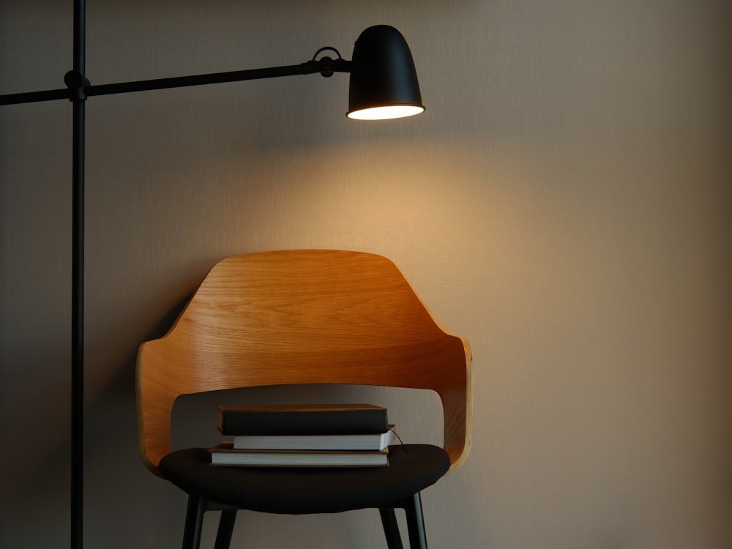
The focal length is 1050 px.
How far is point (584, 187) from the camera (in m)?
2.21
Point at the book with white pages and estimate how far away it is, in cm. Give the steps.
Pixel: (316, 441)
Edges: (234, 443), (395, 438)
Size in the image = √((395 − 234)² + (443 − 438)²) = 161 px
True size ≈ 25.8 cm
Distance = focal length × true size / size in the image = 1050 × 25.8 / 161 = 168.3 cm
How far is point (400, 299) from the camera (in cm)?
205.5
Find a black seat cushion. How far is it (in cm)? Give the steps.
Pixel: (307, 482)
Edges: (168, 479), (447, 468)
Size in the image = √((447 − 168)² + (479 − 468)²) = 279 px
True size ≈ 42.7 cm
Distance = focal length × true size / size in the image = 1050 × 42.7 / 279 = 160.7 cm
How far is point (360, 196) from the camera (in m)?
2.21
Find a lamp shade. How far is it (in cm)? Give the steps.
Pixel: (383, 77)
Edges: (379, 25), (386, 118)
Size in the image = √((386 − 379)² + (118 − 25)²) = 93 px
True size ≈ 16.1 cm
Distance = focal length × true size / size in the image = 1050 × 16.1 / 93 = 181.8 cm
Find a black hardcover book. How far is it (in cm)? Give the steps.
Pixel: (303, 419)
Edges: (219, 420), (386, 419)
Size in the image = √((386 − 219)² + (420 − 419)²) = 167 px
True size ≈ 26.9 cm
Distance = focal length × true size / size in the image = 1050 × 26.9 / 167 = 169.1 cm
